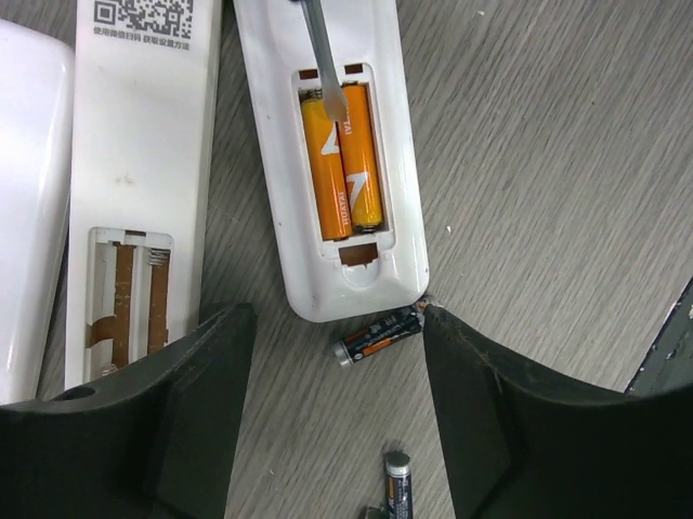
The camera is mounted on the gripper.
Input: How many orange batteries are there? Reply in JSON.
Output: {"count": 2}
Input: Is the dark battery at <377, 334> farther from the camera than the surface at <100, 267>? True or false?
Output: True.
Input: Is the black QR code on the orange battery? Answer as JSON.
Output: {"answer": "no", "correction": "The QR code is on a white remote, not on a battery."}
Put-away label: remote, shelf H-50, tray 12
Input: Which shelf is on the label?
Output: Shelf H-50
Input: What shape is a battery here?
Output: The batteries are cylindrical.
